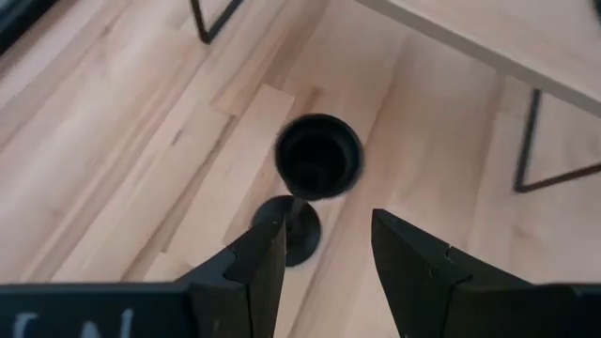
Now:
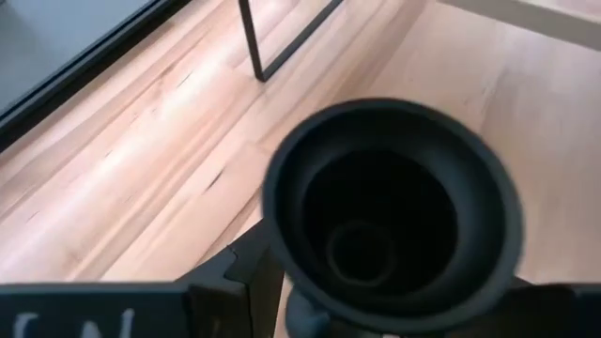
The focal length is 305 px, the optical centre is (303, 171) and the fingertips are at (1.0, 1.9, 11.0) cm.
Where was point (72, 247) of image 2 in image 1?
[53, 207]
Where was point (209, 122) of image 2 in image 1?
[162, 83]
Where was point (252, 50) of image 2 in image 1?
[194, 8]
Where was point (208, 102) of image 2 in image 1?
[158, 63]
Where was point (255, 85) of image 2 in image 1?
[201, 46]
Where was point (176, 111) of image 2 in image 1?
[127, 72]
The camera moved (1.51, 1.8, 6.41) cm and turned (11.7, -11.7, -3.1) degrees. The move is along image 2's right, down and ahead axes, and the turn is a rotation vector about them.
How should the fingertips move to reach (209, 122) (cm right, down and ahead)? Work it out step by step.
Same point in image 1: (162, 83)
Lens distortion: small
Without the rotation = (162, 83) rotated by (-11.7, 11.7, 3.1) degrees = (238, 146)
Parallax in x = 238 - 209 = 29 px
Pixels from centre = 238 - 303 = -65 px
Depth = (focal length * move right - pixels from centre * move ahead) / parallax = (305 * 1.51 - (-65) * 6.41) / 29 = (460.55 - (-416.65)) / 29 = 877.2 / 29 = 30.2 cm
Right of the camera = (x - centre x) * depth / focal length = (209 - 303) * 30.2 / 305 = -9.3 cm
Down from the camera = (y - centre y) * depth / focal length = (122 - 171) * 30.2 / 305 = -4.9 cm
Offset = (right, down, depth) - fingertips = (-9.3, -4.9, 30.2) - (1.0, 1.9, 11.0) = (-10.3, -6.8, 19.2) cm
Would the fingertips close on that exact spot? no
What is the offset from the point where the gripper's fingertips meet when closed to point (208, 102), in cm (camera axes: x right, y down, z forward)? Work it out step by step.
Same point in image 1: (158, 63)
Lens distortion: small
Without the rotation = (158, 63) rotated by (-11.7, 11.7, 3.1) degrees = (237, 129)
Parallax in x = 237 - 208 = 29 px
Pixels from centre = 237 - 303 = -66 px
Depth = (focal length * move right - pixels from centre * move ahead) / parallax = (305 * 1.51 - (-66) * 6.41) / 29 = (460.55 - (-423.06)) / 29 = 883.61 / 29 = 30.5 cm
Right of the camera = (x - centre x) * depth / focal length = (208 - 303) * 30.5 / 305 = -9.5 cm
Down from the camera = (y - centre y) * depth / focal length = (102 - 171) * 30.5 / 305 = -6.9 cm
Offset = (right, down, depth) - fingertips = (-9.5, -6.9, 30.5) - (1.0, 1.9, 11.0) = (-10.5, -8.8, 19.5) cm
Would the fingertips close on that exact spot? no
